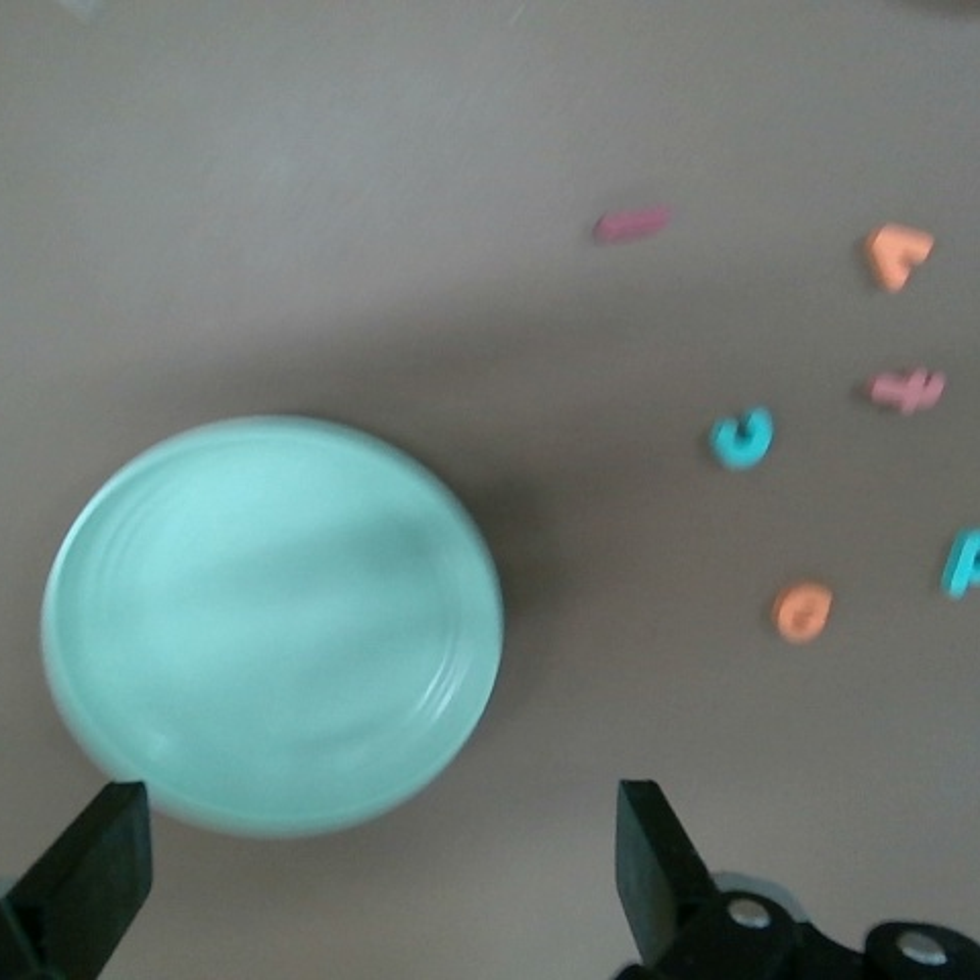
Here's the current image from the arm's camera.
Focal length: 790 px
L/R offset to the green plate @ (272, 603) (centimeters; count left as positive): 6.5
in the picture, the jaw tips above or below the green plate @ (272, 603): below
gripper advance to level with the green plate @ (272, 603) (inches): 7.8
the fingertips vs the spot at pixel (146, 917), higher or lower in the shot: higher
